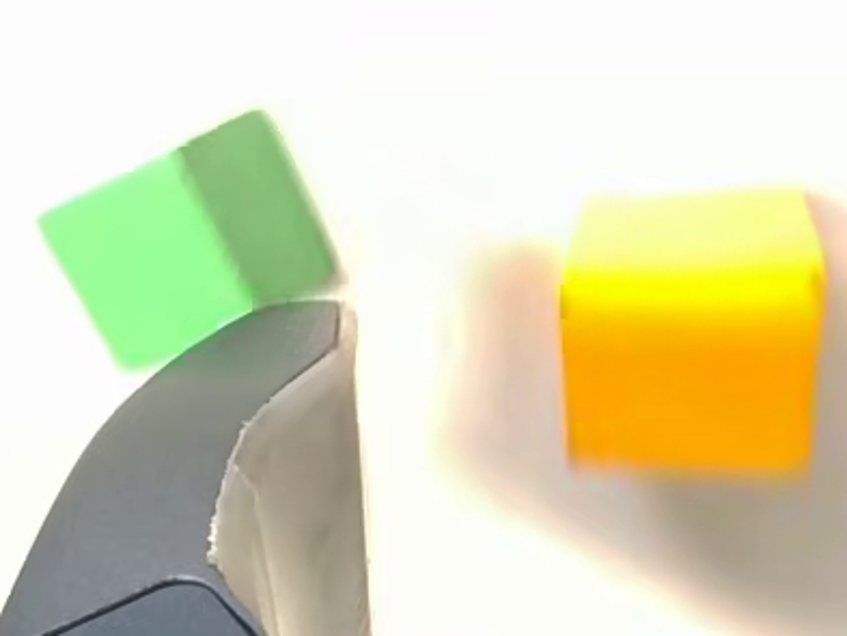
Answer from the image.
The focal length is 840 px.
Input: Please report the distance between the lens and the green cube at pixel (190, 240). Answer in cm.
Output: 16.1
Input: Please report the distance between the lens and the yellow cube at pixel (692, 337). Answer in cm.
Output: 13.6
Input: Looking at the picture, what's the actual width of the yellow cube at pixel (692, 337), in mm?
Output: 39
